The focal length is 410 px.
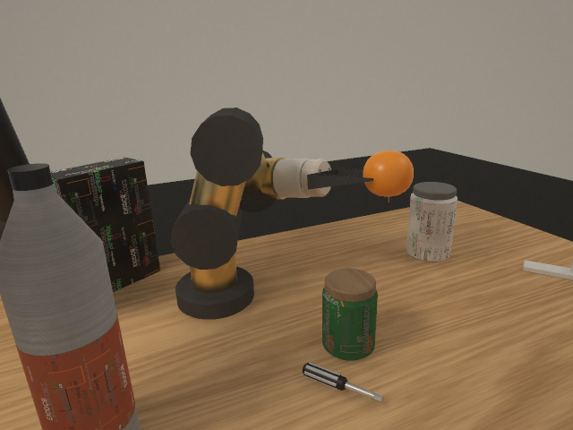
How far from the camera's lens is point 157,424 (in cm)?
47.0

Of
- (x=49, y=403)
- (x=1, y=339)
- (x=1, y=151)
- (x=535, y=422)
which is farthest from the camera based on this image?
(x=1, y=339)

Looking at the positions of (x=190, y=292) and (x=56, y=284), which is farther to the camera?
(x=190, y=292)

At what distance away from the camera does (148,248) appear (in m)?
0.792

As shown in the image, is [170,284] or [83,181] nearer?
[83,181]

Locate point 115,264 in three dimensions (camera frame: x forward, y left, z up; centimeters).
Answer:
(74.3, 31.4, -9.1)

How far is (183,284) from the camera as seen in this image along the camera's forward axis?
0.702m

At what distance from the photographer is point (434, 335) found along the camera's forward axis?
23.90 inches

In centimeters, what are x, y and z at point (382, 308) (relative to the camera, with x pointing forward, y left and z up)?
(67.7, -16.0, -15.6)

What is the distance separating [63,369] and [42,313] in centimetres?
5.9

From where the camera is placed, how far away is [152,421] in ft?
1.554

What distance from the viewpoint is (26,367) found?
0.365m

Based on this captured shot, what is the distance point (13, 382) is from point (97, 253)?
323 mm

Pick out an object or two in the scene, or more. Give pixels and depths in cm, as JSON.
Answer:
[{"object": "screwdriver", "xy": [336, 381], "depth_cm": 50.5}, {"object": "bottle", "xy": [63, 311], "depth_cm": 34.4}, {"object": "jar", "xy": [349, 313], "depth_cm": 52.8}]

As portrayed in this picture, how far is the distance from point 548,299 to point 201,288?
585mm

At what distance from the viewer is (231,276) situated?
68.4 cm

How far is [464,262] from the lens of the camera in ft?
2.694

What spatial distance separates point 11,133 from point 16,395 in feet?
1.089
